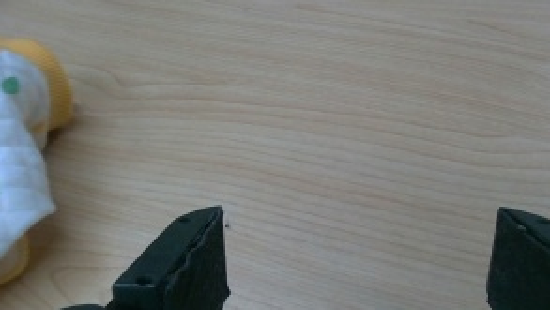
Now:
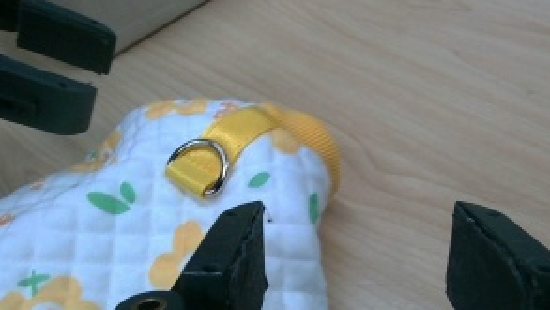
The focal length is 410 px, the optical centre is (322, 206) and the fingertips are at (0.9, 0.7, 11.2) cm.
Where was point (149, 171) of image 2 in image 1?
out of view
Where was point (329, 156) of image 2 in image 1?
[50, 69]
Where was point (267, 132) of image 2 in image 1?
out of view
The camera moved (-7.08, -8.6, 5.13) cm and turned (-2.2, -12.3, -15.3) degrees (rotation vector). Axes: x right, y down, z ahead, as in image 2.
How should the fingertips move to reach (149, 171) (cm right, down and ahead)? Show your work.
Same point in image 1: out of view, so can't triangulate
Estimated depth ~ 14.5 cm
Right of the camera = (x - centre x) * depth / focal length = (149 - 322) * 14.5 / 410 = -6.1 cm
Down from the camera = (y - centre y) * depth / focal length = (171 - 206) * 14.5 / 410 = -1.2 cm
Offset = (right, down, depth) - fingertips = (-6.1, -1.2, 14.5) - (0.9, 0.7, 11.2) = (-7.0, -1.9, 3.3) cm
Between the fingers? no
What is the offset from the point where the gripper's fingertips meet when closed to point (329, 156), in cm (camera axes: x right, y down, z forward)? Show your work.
Same point in image 1: (50, 69)
Lens distortion: small
With the camera's turn undone = (50, 69) rotated by (2.2, 12.3, 15.3) degrees = (200, 15)
Disparity in y = 15 - 156 = -141 px
Pixels from centre = 15 - 206 = -191 px
Depth = (focal length * move down - pixels from centre * move ahead) / disparity = (410 * (-8.6) - (-191) * 5.13) / (-141) = (-3526 - (-979.83)) / (-141) = -2546.17 / (-141) = 18.1 cm
Right of the camera = (x - centre x) * depth / focal length = (329 - 322) * 18.1 / 410 = 0.3 cm
Down from the camera = (y - centre y) * depth / focal length = (156 - 206) * 18.1 / 410 = -2.2 cm
Offset = (right, down, depth) - fingertips = (0.3, -2.2, 18.1) - (0.9, 0.7, 11.2) = (-0.6, -2.9, 6.9) cm
Between the fingers? no
